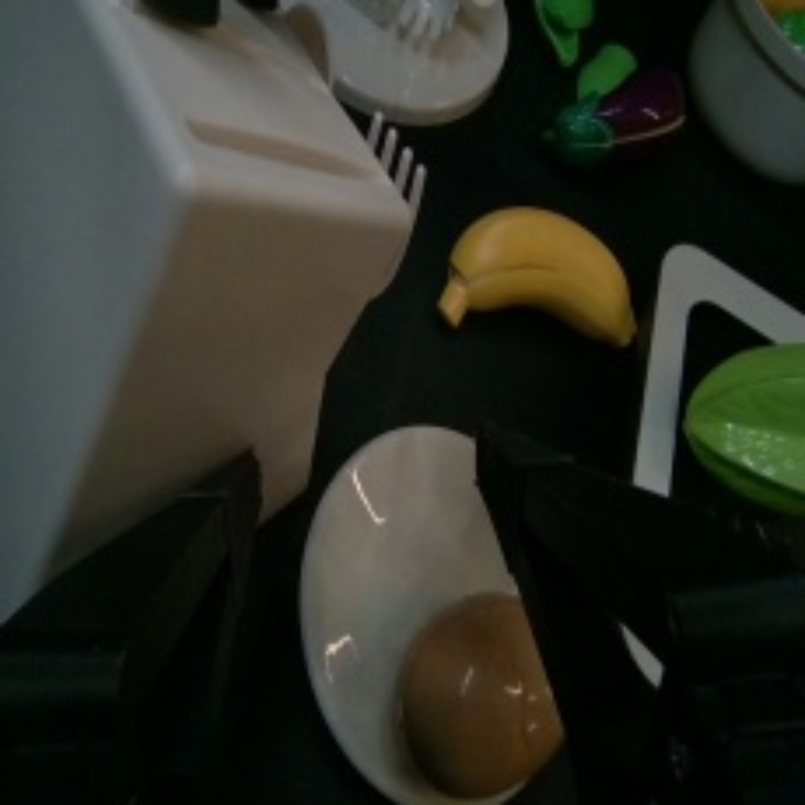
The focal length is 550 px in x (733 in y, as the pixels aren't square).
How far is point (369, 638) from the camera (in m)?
0.184
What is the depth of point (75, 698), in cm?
6.9
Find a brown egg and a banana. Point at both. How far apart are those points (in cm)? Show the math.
Brown egg: pixel (477, 712), depth ≈ 15.5 cm
Banana: pixel (544, 260), depth ≈ 23.6 cm
Gap across the image ≈ 11.8 cm
Depth gap = 23.6 − 15.5 = 8.1 cm
Distance = √(gap across the image² + depth gap²) = √(11.8² + 8.1²) = 14.3 cm
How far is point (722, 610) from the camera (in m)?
0.073
